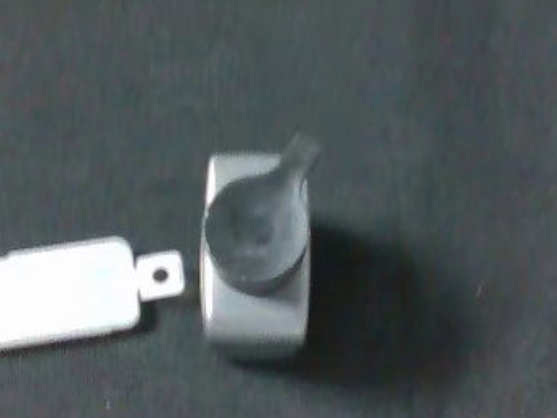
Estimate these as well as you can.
For this image, is pixel (528, 355) less than 300 mm away from the camera? Write 1 for yes and 0 for no.
=> 0
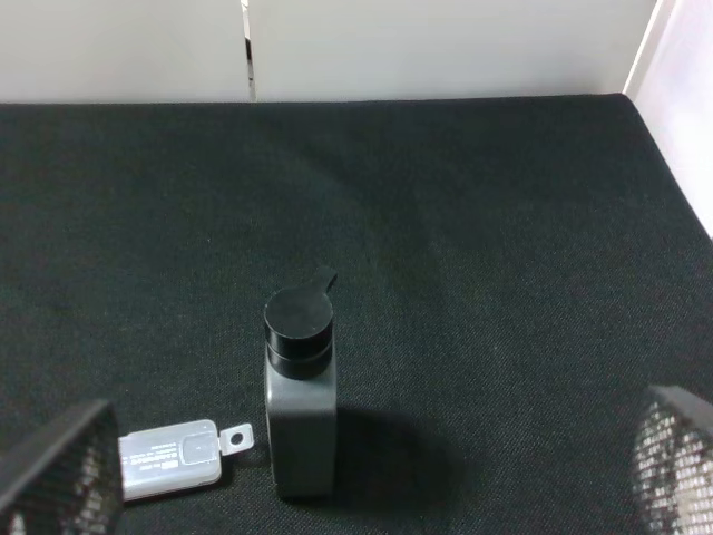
For this image, is pixel (267, 262) less than 280 mm away from the camera? Write 1 for yes and 0 for no.
=> 0
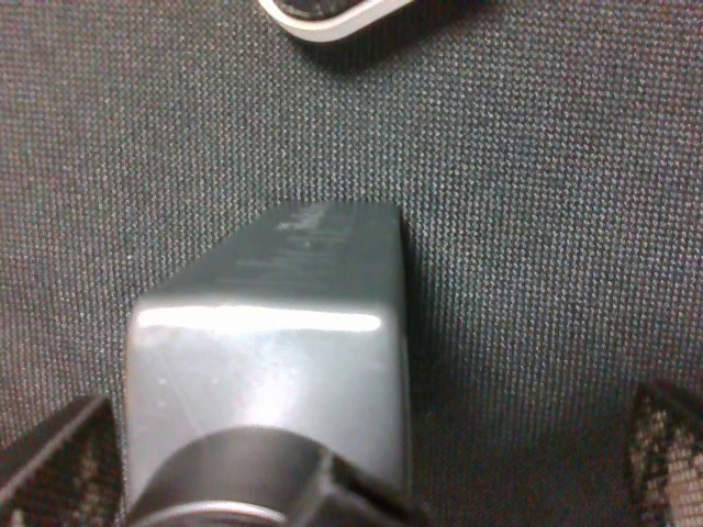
For this image, is the bottle at (291, 329) less than 200 mm away from the camera? Write 1 for yes and 0 for no.
=> 1
